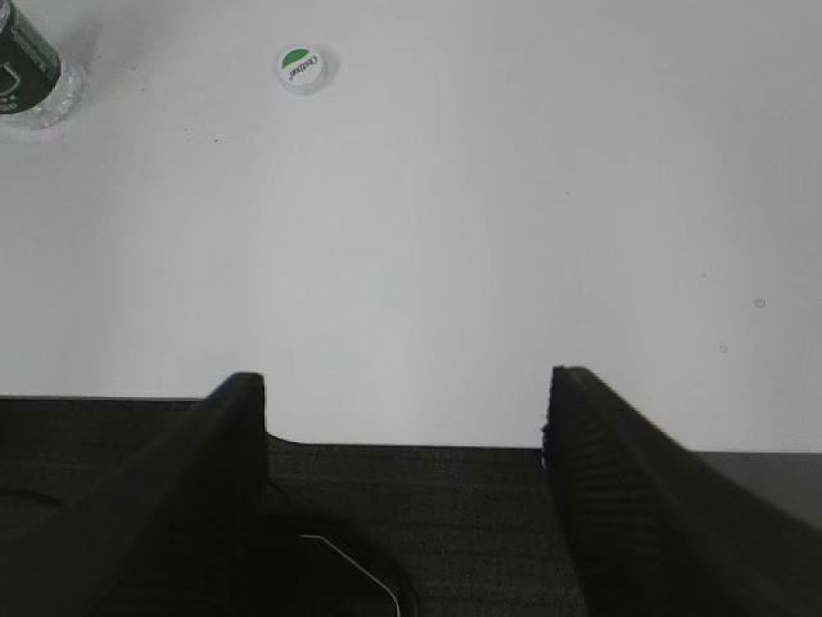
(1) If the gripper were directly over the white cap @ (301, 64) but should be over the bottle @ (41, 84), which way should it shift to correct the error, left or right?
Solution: left
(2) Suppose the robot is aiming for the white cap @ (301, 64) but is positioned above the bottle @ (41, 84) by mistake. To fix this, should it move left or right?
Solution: right
